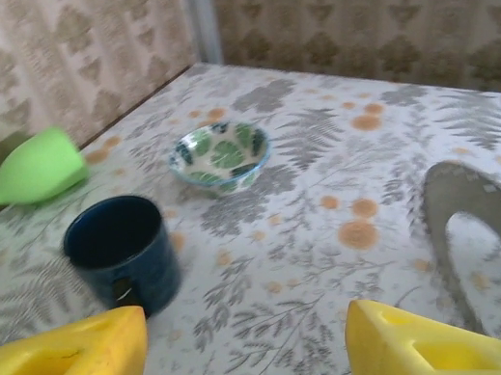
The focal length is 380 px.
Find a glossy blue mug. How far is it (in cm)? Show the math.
Pixel: (118, 247)
Edges: (93, 204), (162, 308)
Apparent size = sqrt((162 - 93)**2 + (308 - 204)**2) = 125 px
Physical size ~ 11.7 cm
Distance = focal length * physical size / apparent size = 380 * 11.7 / 125 = 35.6 cm
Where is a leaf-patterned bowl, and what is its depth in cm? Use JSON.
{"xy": [221, 157], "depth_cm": 50.2}
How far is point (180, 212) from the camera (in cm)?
45.8
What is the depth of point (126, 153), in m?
0.58
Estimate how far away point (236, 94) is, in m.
0.67
